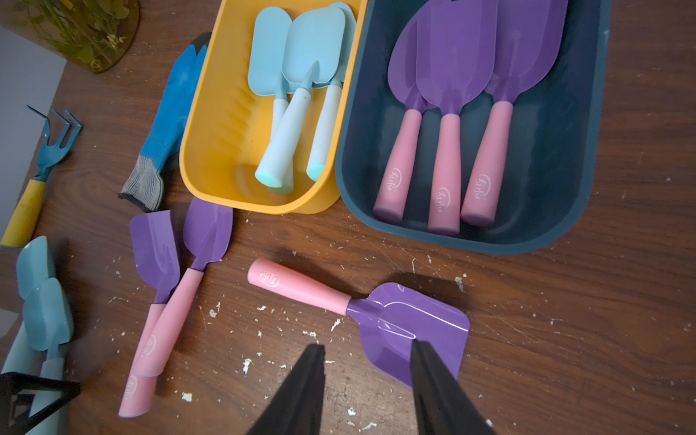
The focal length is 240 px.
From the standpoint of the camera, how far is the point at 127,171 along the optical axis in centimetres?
36.8

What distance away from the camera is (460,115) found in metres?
0.233

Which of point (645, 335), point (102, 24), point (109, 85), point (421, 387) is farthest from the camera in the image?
point (109, 85)

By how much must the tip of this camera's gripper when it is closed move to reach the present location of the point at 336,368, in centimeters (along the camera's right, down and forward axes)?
(-2.2, 8.2, 13.6)

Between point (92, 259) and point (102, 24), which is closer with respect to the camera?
point (92, 259)

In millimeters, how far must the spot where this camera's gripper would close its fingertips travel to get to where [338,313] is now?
137

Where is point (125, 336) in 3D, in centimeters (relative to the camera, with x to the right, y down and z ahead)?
(-29.7, 13.9, 30.9)

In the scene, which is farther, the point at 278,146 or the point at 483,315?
the point at 278,146

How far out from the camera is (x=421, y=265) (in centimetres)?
22.6

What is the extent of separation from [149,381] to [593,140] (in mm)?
434

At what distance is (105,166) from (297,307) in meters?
0.398

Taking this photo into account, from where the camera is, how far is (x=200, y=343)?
277 millimetres

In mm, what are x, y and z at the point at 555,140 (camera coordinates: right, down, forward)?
(152, -57, 189)

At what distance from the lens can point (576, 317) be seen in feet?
0.621

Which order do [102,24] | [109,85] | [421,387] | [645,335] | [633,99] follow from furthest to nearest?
[109,85], [102,24], [633,99], [645,335], [421,387]

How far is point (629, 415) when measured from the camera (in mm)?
172

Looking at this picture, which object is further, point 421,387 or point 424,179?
point 424,179

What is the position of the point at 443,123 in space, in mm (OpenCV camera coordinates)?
(77, -81, 223)

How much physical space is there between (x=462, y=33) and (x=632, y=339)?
263 mm

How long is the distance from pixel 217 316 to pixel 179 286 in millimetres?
52

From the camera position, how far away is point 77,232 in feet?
1.226

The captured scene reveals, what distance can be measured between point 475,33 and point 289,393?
0.894 feet

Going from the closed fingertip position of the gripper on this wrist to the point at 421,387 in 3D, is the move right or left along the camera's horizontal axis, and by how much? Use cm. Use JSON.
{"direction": "right", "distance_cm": 1.9}

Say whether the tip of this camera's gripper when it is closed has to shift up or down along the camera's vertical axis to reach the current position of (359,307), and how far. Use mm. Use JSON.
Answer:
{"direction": "down", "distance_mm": 26}

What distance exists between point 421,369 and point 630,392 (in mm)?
210

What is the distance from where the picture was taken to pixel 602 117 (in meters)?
0.205

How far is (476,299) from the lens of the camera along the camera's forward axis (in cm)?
21.0
